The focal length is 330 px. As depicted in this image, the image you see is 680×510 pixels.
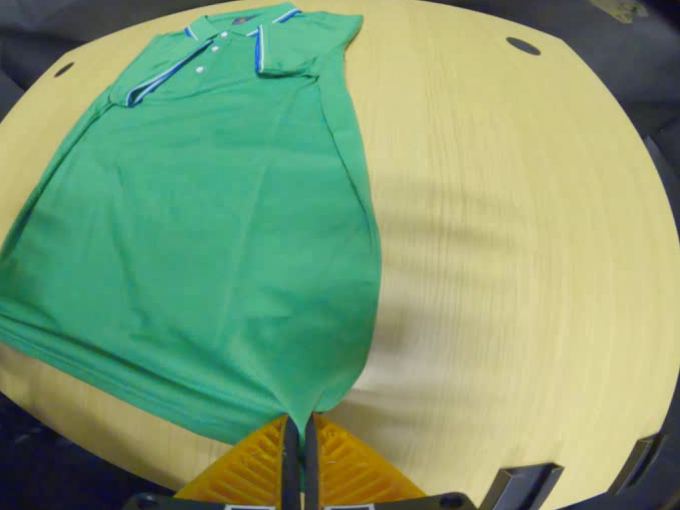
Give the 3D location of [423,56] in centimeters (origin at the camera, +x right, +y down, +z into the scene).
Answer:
(10.0, -24.7, 28.1)

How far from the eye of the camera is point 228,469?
8.3 centimetres

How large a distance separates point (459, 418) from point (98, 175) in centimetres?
36.1

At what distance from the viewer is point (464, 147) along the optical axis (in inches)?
8.97

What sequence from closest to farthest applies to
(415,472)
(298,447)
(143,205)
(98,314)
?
(298,447) < (415,472) < (98,314) < (143,205)

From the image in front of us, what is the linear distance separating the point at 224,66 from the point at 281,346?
0.327 meters

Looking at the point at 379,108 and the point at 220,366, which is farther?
the point at 379,108

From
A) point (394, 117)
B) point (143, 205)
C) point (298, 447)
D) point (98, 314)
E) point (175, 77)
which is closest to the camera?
point (298, 447)

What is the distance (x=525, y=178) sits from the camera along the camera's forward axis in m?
0.217

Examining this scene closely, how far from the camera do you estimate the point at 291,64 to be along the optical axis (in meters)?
0.259

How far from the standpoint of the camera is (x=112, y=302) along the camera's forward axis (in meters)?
0.186

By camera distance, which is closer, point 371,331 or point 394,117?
point 371,331

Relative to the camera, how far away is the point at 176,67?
0.284 meters

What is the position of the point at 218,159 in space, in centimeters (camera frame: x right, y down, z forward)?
(-9.1, -8.6, 22.5)

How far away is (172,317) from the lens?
0.182 meters

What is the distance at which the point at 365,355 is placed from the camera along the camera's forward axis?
17.3cm

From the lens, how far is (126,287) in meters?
0.190

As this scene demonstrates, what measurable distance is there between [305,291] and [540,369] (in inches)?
6.48

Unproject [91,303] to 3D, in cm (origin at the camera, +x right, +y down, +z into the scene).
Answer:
(-18.5, 3.8, 18.6)

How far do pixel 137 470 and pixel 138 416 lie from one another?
0.178 feet

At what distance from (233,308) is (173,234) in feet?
0.256

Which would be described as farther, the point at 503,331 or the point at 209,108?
the point at 209,108

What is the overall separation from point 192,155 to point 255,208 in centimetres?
8.5
